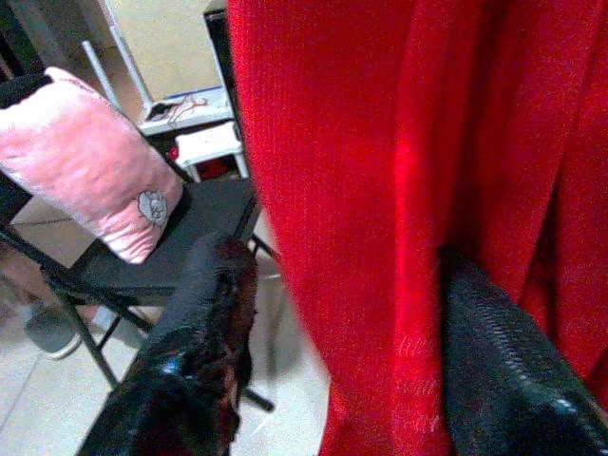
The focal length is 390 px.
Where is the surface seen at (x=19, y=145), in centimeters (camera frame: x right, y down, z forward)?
(-48.4, -13.9, 65.0)

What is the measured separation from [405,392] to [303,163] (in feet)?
0.17

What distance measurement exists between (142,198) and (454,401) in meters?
0.79

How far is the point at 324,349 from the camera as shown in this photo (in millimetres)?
82

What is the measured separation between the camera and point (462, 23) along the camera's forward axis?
0.07m

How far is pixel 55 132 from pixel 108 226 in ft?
0.63

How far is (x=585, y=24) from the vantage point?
6.7 cm

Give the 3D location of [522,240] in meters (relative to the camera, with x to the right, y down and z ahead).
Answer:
(0.047, 0.003, 0.081)

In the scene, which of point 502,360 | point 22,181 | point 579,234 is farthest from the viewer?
point 22,181

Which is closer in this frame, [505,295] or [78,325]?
[505,295]

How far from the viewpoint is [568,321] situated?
90 millimetres

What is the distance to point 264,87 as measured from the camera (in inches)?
2.68

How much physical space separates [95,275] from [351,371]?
0.83 m

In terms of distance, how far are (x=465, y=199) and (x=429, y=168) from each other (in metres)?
0.02

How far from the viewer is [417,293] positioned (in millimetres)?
75

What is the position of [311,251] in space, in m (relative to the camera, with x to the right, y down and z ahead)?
(0.002, 0.005, 0.075)

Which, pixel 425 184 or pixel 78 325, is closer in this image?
pixel 425 184

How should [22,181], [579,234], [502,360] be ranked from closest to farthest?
[502,360], [579,234], [22,181]

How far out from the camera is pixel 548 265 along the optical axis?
0.287ft

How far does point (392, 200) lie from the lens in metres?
0.07

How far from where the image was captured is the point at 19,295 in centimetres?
108.7

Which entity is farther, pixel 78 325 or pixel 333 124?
pixel 78 325

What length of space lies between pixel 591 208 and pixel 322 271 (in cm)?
5.8
